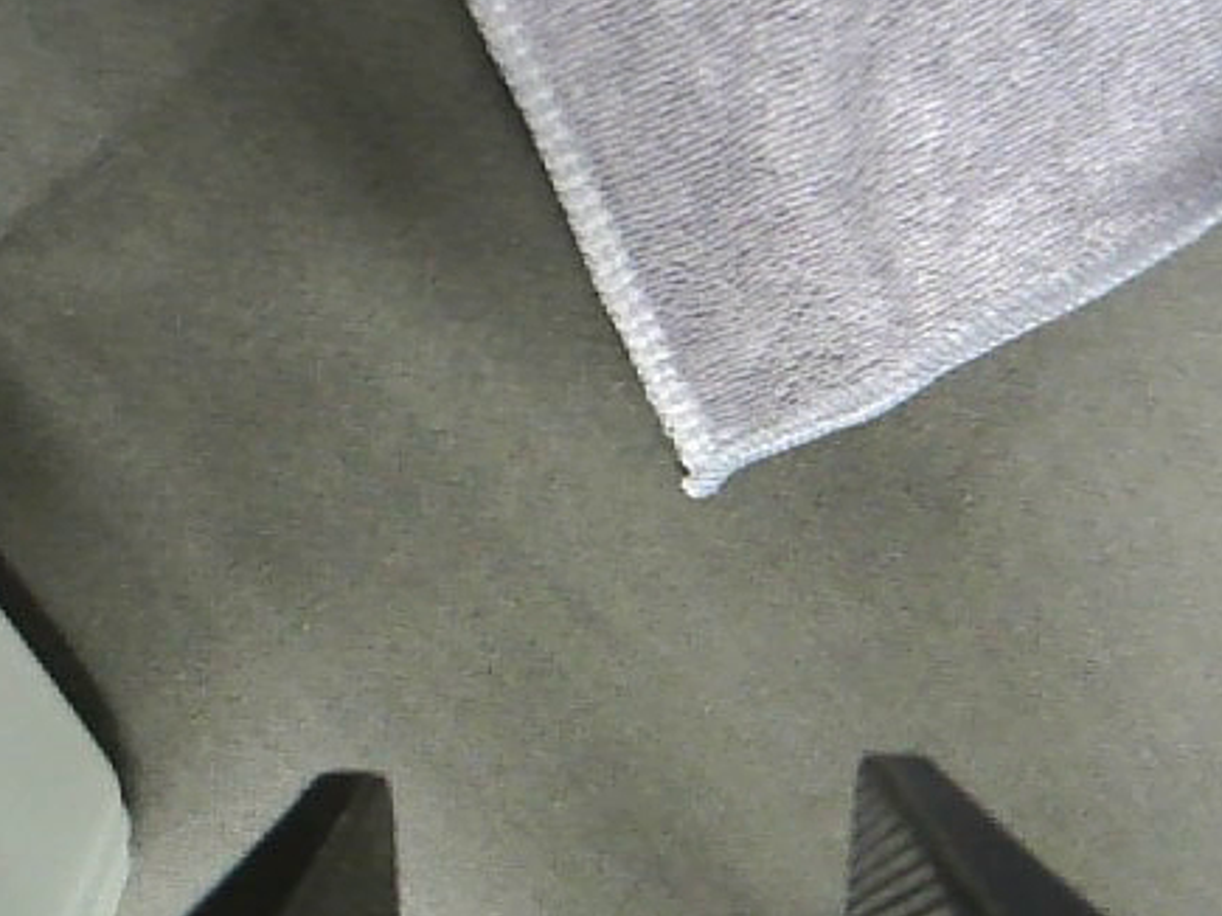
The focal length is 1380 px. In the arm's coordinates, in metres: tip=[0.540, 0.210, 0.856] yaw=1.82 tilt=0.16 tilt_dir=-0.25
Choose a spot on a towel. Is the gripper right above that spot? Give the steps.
Towel: at (855, 127)
Spot straight below the gripper: (659, 328)
Error right in the picture ≈ 0.029 m
Error up in the picture ≈ 0.033 m
Picture right, in the arm's axes = (cos(yaw), sin(yaw)) = (cos(1.82), sin(1.82)) = (-0.247, 0.969)
Picture up, in the arm's axes = (-sin(yaw), cos(yaw)) = (-0.969, -0.247)
Move = error right * picture right + error up * picture up = 0.029 * (-0.247, 0.969) + 0.033 * (-0.969, -0.247) = (-0.039, 0.020) m
Goal = tip + move = (0.540, 0.210) + (-0.039, 0.020) = (0.501, 0.230) m
Length of the move = sqrt((-0.039)^2 + 0.020^2) = 0.044 m
Lined up (within 0.02 m)? 0.044 >= 0.02, so no
